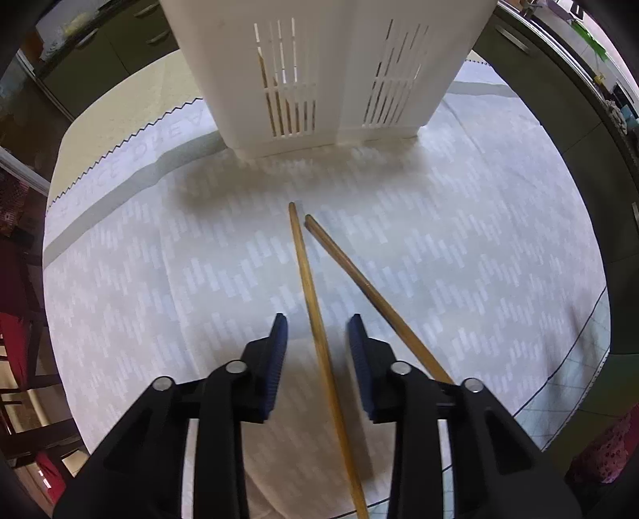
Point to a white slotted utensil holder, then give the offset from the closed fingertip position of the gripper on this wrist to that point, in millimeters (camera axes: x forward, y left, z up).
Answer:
(320, 68), offset (-47, -1, 120)

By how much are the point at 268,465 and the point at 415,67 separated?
237 mm

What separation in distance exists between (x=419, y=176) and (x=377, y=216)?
0.045m

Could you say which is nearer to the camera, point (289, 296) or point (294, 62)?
point (294, 62)

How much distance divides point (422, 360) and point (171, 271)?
0.161 meters

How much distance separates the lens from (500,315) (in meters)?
0.132

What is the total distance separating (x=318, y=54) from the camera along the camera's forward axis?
75 mm

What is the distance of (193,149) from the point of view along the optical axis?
0.494ft

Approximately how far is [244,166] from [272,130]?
36 millimetres

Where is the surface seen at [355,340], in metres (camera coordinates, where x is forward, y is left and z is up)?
(0.102, -0.016, -0.034)

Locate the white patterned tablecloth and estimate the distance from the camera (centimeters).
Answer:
(459,248), 14.1 centimeters

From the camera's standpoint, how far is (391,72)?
9.0cm

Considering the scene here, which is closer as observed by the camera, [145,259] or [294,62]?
[294,62]

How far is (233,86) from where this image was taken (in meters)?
0.084

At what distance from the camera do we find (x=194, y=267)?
13.4 cm

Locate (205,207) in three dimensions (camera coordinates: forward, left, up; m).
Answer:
(0.142, 0.071, 0.035)

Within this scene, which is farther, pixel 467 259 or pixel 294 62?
pixel 467 259

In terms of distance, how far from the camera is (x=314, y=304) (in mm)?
131

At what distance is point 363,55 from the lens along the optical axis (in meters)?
0.078
